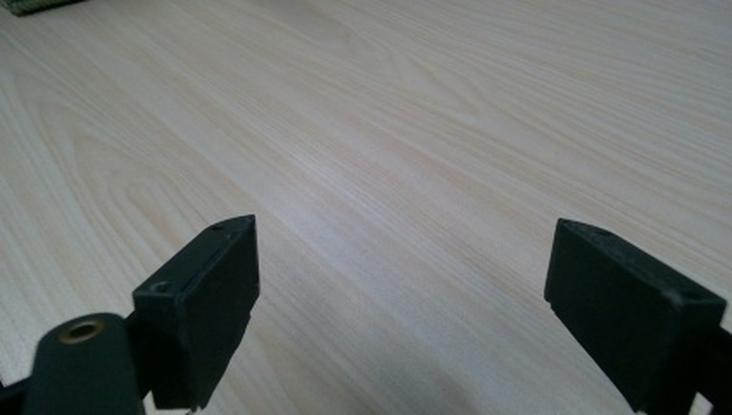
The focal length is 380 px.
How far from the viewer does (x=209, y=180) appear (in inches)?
7.26

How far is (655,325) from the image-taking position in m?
0.06

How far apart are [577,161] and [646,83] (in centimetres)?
10.9

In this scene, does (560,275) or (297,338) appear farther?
(297,338)

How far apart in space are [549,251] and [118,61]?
28.2 centimetres

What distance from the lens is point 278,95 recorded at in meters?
0.23

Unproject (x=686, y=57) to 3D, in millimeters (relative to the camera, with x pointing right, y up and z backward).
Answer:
(238, 111, -277)

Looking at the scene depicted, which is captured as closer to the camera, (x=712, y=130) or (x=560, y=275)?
(x=560, y=275)

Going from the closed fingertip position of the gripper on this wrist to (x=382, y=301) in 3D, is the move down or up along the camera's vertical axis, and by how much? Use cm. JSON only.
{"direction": "down", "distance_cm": 3.1}

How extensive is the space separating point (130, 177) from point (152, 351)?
0.477ft

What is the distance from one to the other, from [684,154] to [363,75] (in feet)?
0.63

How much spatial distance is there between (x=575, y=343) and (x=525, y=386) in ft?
0.09

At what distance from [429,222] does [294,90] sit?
0.12 metres

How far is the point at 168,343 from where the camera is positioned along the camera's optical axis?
67mm

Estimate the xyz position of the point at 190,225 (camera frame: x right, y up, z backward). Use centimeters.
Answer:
(-7.8, -0.8, -16.7)

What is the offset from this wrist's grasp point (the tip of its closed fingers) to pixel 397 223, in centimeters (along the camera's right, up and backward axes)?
(0.6, -0.1, -6.0)

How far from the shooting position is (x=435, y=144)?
20.7cm

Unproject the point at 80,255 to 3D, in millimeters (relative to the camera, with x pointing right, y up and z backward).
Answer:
(-120, -20, -157)

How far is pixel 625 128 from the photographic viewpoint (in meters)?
0.22

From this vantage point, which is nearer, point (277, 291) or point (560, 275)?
point (560, 275)

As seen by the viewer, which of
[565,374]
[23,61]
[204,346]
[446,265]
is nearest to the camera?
[204,346]

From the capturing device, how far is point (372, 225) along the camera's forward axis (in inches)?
6.73

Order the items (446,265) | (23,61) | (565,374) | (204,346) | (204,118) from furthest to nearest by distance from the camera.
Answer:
1. (23,61)
2. (204,118)
3. (446,265)
4. (565,374)
5. (204,346)

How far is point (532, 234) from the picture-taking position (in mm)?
172

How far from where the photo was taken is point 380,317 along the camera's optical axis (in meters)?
0.14

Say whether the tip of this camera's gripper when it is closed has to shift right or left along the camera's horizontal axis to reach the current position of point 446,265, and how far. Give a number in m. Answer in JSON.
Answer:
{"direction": "right", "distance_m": 0.026}

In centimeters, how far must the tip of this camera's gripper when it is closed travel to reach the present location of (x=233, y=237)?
4.7
